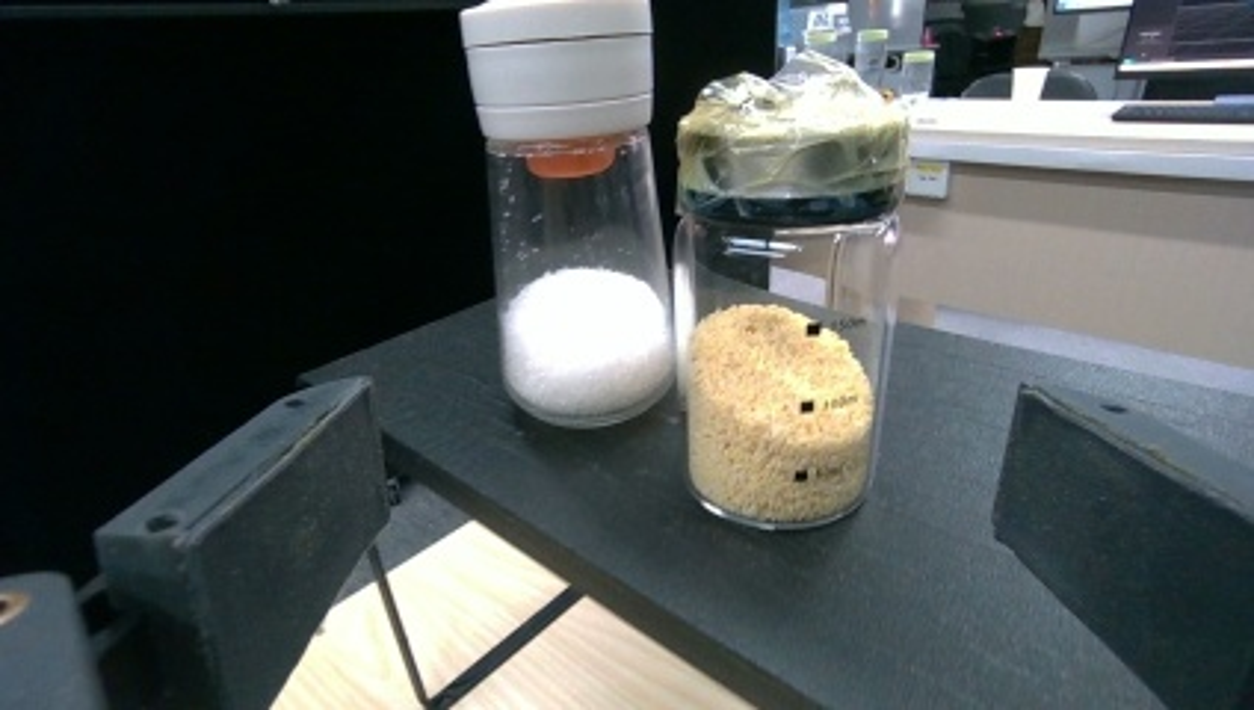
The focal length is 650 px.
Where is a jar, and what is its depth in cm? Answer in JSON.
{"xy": [791, 199], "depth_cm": 14.1}
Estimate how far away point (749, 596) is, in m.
0.160
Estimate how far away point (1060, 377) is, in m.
0.244
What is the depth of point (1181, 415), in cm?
21.5
